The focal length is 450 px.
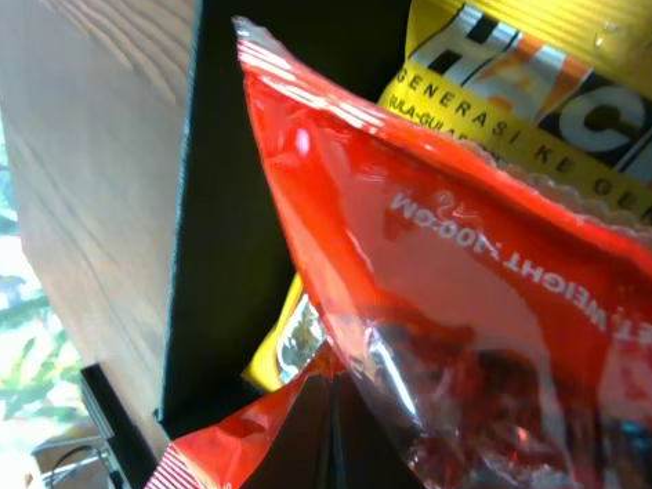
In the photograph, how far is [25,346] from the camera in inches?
48.17

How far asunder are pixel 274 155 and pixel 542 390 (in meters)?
0.067

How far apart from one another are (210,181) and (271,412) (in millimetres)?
60

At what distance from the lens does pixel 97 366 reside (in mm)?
547

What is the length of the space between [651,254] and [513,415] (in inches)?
1.46

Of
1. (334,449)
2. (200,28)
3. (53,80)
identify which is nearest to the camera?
(334,449)

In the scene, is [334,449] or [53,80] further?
[53,80]

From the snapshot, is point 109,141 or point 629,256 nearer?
point 629,256

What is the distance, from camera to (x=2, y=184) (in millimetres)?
940

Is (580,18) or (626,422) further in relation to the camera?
(580,18)

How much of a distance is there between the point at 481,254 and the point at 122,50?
0.303 m

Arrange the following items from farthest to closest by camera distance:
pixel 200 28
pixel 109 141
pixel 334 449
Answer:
pixel 109 141 → pixel 200 28 → pixel 334 449

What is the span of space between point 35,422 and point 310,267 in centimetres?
171.5

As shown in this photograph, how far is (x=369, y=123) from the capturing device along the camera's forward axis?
83mm

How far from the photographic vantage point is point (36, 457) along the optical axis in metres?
1.389

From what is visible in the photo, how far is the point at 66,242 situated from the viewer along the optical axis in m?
0.521

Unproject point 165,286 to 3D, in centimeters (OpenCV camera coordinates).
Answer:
(-12.0, 3.1, 33.4)

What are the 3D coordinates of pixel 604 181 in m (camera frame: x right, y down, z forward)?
(0.056, -0.013, 0.090)

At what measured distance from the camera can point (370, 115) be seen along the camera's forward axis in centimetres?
8.3

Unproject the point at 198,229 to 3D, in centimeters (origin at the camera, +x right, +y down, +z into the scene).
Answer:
(-3.3, -0.4, 11.7)

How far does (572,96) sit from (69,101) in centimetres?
42.8

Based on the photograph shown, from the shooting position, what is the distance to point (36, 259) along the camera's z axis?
27.22 inches

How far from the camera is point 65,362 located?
135.6 cm
